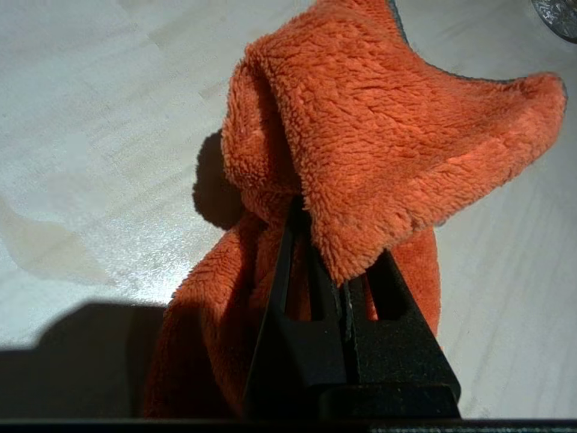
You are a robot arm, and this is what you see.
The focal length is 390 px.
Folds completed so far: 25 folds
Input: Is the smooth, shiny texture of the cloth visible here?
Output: No, the cloth is fluffy.
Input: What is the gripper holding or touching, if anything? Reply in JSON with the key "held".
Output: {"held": "orange cloth"}
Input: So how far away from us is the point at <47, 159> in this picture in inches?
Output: ~6.1 inches.
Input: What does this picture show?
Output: A black gripper is pinching a fluffy orange cloth over a pale, wood-grained surface.
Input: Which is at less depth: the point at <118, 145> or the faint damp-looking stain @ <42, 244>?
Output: The faint damp-looking stain @ <42, 244>.
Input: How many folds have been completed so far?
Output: 25 folds
